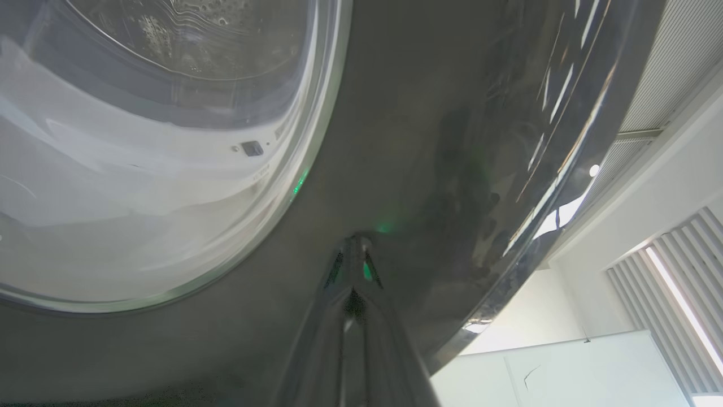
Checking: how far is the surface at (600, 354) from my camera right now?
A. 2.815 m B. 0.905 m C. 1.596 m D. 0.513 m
C
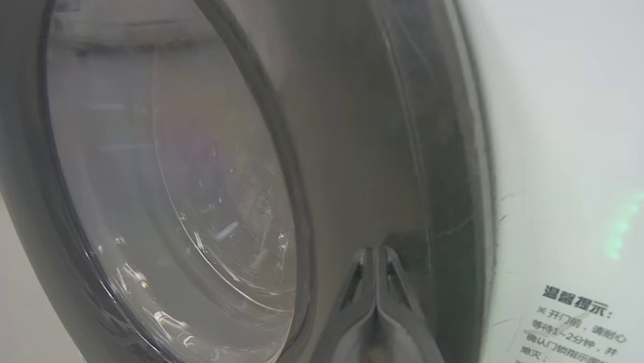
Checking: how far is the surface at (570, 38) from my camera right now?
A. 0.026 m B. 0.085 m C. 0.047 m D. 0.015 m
B
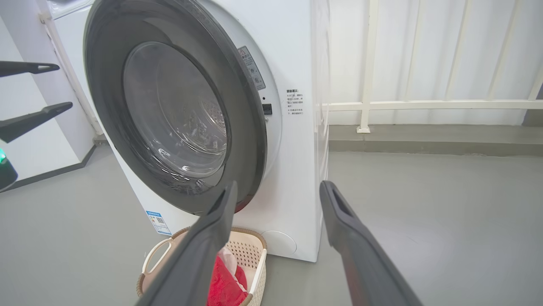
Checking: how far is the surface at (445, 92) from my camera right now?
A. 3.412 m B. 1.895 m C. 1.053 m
C
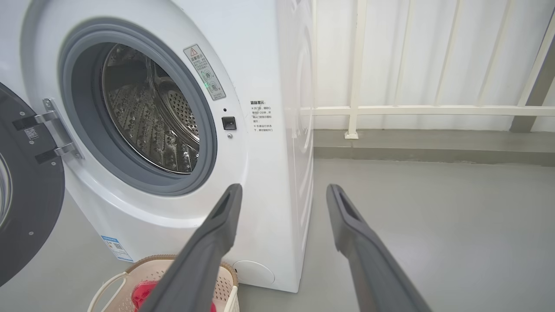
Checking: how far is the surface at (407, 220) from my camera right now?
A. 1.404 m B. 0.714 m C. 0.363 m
B
